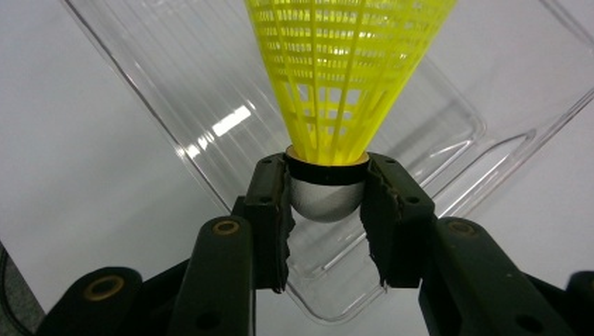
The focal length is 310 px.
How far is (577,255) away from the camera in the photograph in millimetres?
187

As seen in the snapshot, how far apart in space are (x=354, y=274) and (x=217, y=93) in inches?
5.40

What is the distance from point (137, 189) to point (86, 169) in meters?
0.03

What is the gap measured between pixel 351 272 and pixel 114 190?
0.15 meters

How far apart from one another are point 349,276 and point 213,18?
0.602ft

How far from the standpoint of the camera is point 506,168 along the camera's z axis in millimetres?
194

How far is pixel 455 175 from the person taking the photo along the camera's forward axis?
0.19 m

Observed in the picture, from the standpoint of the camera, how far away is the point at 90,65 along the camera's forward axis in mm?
190

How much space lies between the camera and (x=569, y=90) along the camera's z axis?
8.11 inches

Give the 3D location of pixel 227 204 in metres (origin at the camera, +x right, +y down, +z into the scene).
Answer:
(-0.041, 0.022, 0.180)

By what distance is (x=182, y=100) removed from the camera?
18.9cm

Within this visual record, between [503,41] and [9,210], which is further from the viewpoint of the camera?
[503,41]

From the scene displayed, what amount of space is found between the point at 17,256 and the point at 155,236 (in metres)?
0.08

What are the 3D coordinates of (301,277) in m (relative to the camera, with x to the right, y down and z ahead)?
(0.003, 0.063, 0.174)

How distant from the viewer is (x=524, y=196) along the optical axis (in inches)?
7.52

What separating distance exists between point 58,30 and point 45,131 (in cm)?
6.7

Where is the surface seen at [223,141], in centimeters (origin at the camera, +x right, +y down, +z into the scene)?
(-4.5, -1.6, 18.6)

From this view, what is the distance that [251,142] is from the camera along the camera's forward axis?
186 millimetres

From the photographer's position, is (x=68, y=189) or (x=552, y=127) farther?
(x=552, y=127)

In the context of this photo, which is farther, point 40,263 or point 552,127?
point 552,127

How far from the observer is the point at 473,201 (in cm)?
18.8
